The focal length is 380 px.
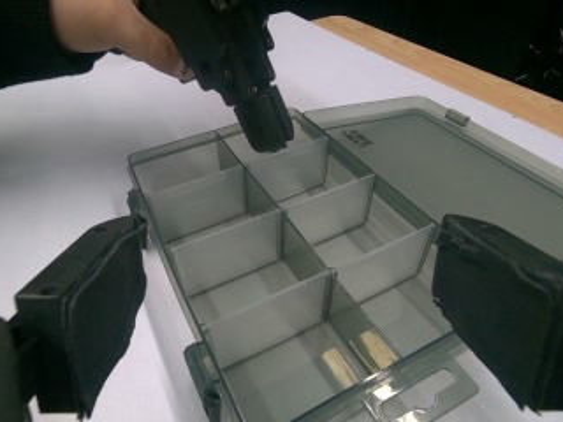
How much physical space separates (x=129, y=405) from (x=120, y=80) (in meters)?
0.384

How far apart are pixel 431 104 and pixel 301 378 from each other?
288 millimetres

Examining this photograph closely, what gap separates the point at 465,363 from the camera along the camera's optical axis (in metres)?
0.193

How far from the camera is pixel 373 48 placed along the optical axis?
537 millimetres

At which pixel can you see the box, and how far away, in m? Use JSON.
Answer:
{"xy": [278, 255], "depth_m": 0.232}

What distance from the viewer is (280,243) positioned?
224mm

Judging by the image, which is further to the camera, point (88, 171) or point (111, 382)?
point (88, 171)

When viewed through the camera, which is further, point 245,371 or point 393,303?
point 393,303

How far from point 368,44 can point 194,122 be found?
0.310 metres

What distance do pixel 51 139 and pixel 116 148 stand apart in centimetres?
7.2

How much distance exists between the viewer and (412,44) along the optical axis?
0.541m

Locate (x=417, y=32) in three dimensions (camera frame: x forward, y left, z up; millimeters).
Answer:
(1427, -495, 652)

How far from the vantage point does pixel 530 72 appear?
1.511 m

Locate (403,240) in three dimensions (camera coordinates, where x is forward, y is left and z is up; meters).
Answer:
(0.192, -0.060, -0.014)

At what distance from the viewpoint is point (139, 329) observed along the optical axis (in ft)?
0.662

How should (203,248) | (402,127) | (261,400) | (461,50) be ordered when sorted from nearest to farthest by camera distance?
(261,400) < (203,248) < (402,127) < (461,50)

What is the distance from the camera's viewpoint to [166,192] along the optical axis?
0.228 m

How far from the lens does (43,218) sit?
26.6 centimetres
